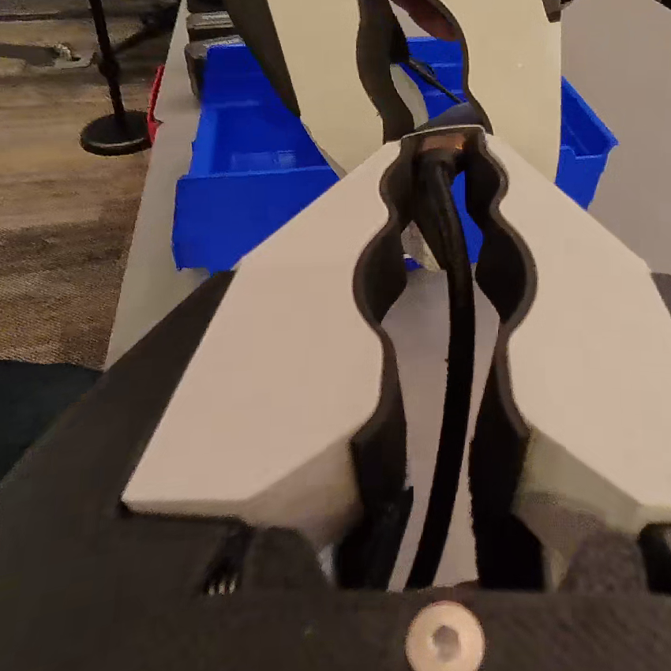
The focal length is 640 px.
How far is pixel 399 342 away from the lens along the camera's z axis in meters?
0.418

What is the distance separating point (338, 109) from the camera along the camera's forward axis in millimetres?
161

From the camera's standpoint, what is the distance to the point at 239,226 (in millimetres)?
414

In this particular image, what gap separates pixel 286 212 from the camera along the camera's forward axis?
406 mm

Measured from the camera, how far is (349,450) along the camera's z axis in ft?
0.240

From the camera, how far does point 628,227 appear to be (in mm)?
482

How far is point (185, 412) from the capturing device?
0.079 meters

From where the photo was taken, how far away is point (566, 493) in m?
0.069

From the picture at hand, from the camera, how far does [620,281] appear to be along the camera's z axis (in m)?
0.087

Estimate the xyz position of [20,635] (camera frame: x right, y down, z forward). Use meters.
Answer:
(-0.025, 0.023, 0.065)

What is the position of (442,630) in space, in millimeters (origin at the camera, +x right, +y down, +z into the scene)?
(9, 23, 57)
